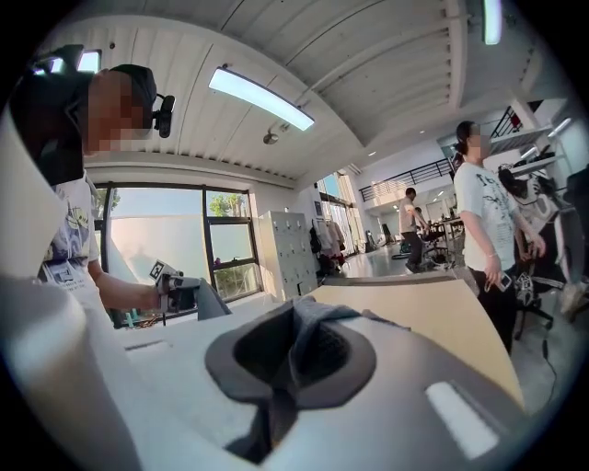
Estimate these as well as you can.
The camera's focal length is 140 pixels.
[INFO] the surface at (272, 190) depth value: 307 centimetres
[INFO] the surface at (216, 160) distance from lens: 209 centimetres
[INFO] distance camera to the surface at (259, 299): 235 centimetres
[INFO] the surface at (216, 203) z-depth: 244 centimetres
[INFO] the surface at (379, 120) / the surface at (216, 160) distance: 291 centimetres
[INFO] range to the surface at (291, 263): 244 centimetres
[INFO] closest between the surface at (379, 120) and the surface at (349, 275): The surface at (379, 120)
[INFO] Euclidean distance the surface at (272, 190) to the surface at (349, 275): 263 centimetres
